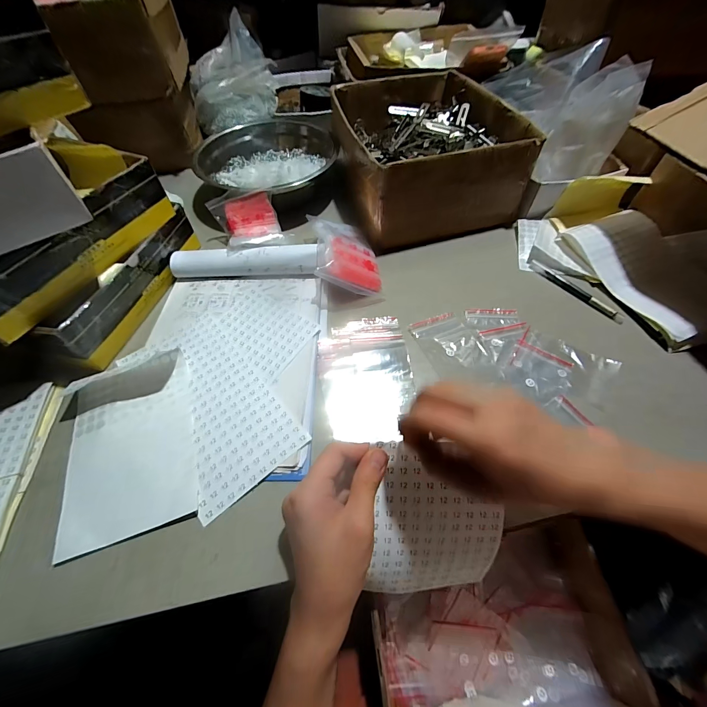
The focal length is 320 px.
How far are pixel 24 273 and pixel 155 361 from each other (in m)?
0.139

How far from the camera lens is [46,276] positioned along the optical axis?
327 mm

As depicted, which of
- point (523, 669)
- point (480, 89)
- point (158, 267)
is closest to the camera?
point (523, 669)

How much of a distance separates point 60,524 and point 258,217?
1.425 feet

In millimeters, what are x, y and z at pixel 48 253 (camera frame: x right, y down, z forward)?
(-306, -100, 323)

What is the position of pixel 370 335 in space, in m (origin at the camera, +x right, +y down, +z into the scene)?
(0.022, -0.023, 0.412)

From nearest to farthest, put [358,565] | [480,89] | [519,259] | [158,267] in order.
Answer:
[358,565]
[158,267]
[519,259]
[480,89]

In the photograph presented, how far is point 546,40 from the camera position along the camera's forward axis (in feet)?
2.035

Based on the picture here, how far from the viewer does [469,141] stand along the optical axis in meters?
0.519

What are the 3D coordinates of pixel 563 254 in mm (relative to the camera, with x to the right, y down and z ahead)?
(309, -145, 474)

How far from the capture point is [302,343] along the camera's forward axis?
402 mm

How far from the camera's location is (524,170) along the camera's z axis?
1.559 feet

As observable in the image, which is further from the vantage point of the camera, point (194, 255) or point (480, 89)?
point (480, 89)

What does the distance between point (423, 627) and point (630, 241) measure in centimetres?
56.5

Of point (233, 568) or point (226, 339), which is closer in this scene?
point (233, 568)

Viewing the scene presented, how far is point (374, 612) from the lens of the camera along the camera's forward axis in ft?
1.041

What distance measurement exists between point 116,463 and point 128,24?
0.617 metres

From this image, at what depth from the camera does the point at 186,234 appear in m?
0.485

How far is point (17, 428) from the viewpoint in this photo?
0.341m

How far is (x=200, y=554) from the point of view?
11.09 inches

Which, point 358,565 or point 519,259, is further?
point 519,259

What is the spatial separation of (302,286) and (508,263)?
1.035ft

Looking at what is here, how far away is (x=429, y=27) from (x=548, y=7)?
24.5cm
